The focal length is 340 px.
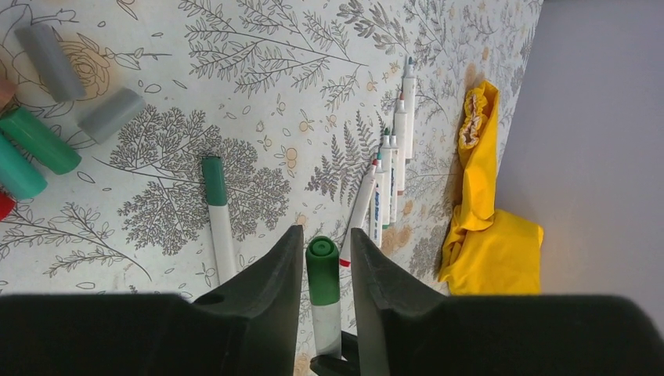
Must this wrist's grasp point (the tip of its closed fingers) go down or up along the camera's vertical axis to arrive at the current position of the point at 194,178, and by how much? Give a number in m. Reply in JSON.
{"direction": "up", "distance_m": 0.027}

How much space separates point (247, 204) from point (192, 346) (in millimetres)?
210

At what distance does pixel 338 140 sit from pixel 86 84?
186 millimetres

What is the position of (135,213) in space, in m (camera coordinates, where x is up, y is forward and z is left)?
(-0.012, 0.189, 0.112)

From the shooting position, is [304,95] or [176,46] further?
[304,95]

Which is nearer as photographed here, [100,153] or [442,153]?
[100,153]

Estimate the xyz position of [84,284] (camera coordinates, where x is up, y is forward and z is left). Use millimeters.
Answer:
(-50, 178, 133)

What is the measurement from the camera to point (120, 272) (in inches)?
7.50

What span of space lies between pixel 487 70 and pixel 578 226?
1.157ft

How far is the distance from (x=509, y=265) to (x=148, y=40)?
566 mm

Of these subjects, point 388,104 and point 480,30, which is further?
point 480,30

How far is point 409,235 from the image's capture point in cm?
44.9

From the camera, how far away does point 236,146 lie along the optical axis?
0.743ft

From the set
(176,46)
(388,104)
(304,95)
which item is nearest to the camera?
(176,46)

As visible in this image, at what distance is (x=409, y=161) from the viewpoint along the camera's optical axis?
15.85 inches

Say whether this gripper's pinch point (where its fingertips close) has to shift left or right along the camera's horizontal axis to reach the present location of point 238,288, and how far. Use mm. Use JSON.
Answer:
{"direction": "left", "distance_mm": 21}

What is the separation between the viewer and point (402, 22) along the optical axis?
326mm

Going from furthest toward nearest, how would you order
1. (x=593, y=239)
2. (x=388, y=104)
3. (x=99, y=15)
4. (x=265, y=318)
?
1. (x=593, y=239)
2. (x=388, y=104)
3. (x=99, y=15)
4. (x=265, y=318)

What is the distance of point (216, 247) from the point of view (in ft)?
0.754

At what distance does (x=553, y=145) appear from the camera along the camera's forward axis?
652 millimetres

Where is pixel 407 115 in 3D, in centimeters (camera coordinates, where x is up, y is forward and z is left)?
(8.1, 35.6, -7.8)

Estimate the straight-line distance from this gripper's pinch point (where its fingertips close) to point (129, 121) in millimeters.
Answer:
117

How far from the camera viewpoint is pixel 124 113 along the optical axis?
163 millimetres

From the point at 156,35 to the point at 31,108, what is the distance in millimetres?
67

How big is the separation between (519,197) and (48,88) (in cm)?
74.5

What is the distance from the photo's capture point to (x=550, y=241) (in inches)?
25.60

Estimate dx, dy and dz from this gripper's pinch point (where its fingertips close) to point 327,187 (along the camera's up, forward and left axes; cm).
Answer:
(2.2, 15.4, 0.3)
